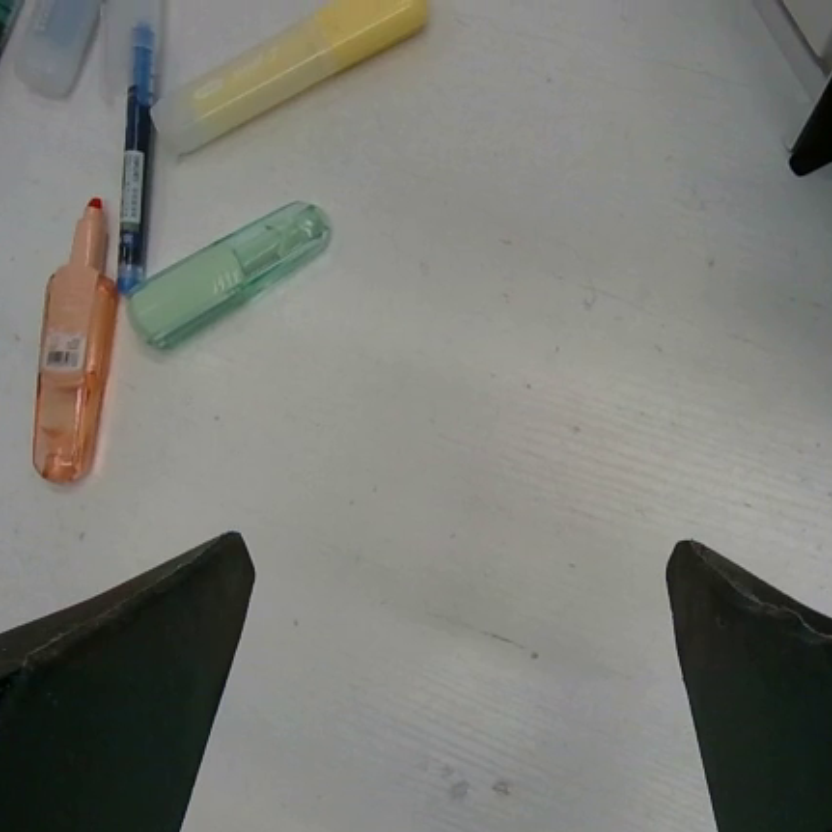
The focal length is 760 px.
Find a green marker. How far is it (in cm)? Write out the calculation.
Position in the image: (232, 275)
Edge pixels: (133, 326), (327, 222)
Apparent size = √((327 − 133)² + (326 − 222)²) = 220 px
True size ≈ 8.6 cm
Depth = focal length × true size ÷ apparent size = 760 × 8.6 ÷ 220 = 29.7 cm
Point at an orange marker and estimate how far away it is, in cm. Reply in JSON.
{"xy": [70, 367], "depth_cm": 29.3}
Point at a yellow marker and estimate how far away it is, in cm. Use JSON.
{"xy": [296, 68], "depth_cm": 29.6}
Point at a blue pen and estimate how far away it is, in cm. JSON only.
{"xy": [138, 145], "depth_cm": 30.5}
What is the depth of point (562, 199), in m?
0.290
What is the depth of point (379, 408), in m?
0.290
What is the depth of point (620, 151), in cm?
29.0
